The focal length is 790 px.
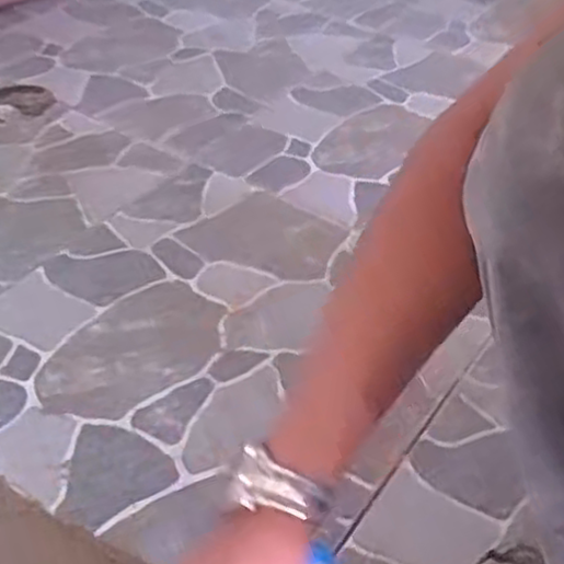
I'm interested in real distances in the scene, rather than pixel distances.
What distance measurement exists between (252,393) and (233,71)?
49.5 centimetres

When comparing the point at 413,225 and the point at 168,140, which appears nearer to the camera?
the point at 413,225

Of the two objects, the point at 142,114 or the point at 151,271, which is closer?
the point at 151,271

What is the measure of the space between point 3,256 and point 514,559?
54.9cm

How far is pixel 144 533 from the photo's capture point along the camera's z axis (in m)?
0.582

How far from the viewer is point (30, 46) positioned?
1.048 meters

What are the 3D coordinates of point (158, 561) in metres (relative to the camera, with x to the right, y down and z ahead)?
(-0.087, 0.199, 0.569)

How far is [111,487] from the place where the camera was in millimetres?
606

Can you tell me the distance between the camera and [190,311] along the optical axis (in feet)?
2.431

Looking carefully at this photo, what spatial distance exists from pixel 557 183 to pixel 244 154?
71.9 centimetres

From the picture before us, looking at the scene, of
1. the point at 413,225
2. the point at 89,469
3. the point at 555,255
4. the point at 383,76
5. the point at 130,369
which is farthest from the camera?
the point at 383,76

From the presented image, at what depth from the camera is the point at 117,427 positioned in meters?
0.649

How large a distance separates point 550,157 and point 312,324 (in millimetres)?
508

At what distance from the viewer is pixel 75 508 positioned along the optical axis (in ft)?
1.948

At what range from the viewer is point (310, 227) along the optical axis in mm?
814

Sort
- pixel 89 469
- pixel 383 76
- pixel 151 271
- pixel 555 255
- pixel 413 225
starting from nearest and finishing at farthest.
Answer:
1. pixel 555 255
2. pixel 413 225
3. pixel 89 469
4. pixel 151 271
5. pixel 383 76

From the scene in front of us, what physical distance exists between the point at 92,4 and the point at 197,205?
1.395ft

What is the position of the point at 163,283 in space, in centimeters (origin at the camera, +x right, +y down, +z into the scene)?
(-10.9, 0.2, 76.5)

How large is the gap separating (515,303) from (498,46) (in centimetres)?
93.5

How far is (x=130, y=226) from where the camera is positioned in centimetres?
82.2

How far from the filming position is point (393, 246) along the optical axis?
44.1 centimetres

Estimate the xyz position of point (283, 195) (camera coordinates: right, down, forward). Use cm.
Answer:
(0.3, -9.3, 85.7)
